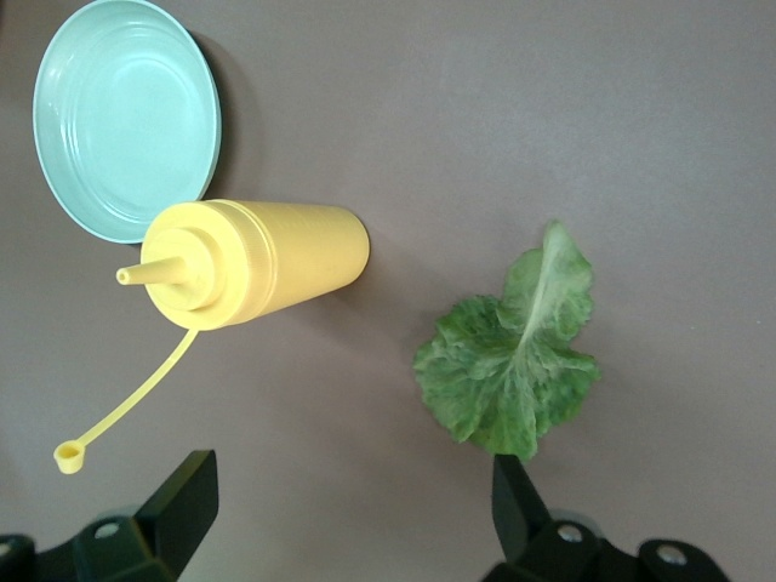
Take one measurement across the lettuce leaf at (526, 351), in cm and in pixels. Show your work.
True size: about 14.2 cm
Endpoints: (443, 424), (590, 296)
Size in the image = sqrt((590 - 443)^2 + (424 - 296)^2) = 195 px
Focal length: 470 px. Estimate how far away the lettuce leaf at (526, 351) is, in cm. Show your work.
Depth = focal length * true size / size in the image = 470 * 14.2 / 195 = 34.2 cm
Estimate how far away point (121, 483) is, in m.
0.488
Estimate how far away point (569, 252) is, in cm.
29.8
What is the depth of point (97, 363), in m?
0.475
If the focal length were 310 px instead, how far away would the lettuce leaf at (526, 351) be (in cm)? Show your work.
Depth = focal length * true size / size in the image = 310 * 14.2 / 195 = 22.6 cm
